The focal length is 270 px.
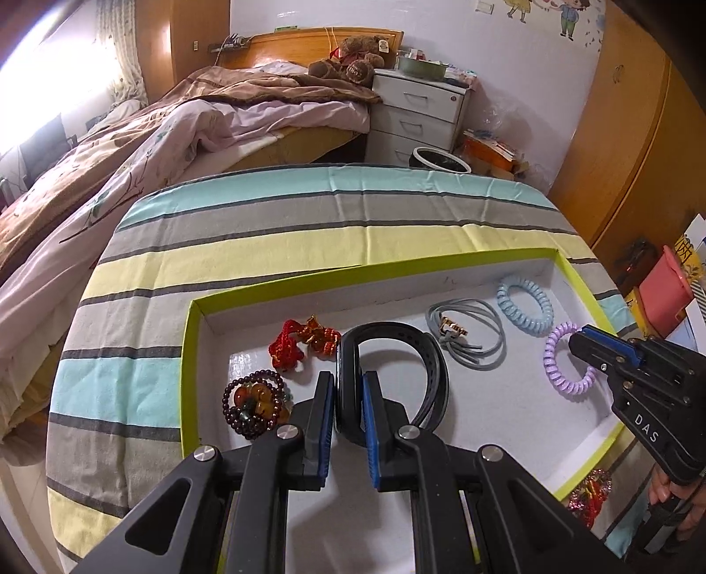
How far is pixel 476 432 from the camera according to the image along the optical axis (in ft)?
0.413

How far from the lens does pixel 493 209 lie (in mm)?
262

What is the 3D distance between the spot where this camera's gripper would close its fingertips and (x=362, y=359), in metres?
0.020

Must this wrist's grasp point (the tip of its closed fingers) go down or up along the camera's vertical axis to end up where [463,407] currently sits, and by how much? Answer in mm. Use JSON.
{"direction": "down", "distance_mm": 20}

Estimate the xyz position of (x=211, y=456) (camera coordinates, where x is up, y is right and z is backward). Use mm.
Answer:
(-41, -39, -60)

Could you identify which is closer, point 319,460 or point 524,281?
point 319,460

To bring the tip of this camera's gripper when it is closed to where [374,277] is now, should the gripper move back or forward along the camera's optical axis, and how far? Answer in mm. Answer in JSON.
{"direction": "forward", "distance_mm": 24}

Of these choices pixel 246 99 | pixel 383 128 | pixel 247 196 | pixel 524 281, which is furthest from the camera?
pixel 383 128

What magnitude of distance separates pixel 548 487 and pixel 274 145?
0.896m

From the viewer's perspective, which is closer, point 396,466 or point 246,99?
point 396,466

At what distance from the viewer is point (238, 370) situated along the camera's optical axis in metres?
0.138

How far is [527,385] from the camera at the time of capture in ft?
0.469

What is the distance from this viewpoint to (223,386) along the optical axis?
0.430 feet

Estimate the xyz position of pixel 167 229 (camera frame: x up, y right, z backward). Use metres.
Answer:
(0.075, -0.172, -0.206)

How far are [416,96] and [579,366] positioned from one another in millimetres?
1145

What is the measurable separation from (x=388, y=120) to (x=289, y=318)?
1.190m

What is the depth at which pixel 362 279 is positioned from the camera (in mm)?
152

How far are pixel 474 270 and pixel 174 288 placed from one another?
8.47 inches

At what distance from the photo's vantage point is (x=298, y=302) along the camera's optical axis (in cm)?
14.9

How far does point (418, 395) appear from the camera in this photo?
137 millimetres

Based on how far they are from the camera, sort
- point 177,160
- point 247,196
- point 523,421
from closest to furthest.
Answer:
point 523,421 < point 247,196 < point 177,160

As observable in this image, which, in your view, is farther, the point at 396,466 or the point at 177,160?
the point at 177,160

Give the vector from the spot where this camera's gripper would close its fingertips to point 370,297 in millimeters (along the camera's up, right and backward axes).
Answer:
(41, 13, -32)

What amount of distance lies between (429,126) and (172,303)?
1181 millimetres

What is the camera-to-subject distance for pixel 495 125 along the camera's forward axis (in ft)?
3.410

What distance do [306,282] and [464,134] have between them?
140.1 cm

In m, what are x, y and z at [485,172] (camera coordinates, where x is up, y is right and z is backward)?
(0.692, 0.686, -1.126)
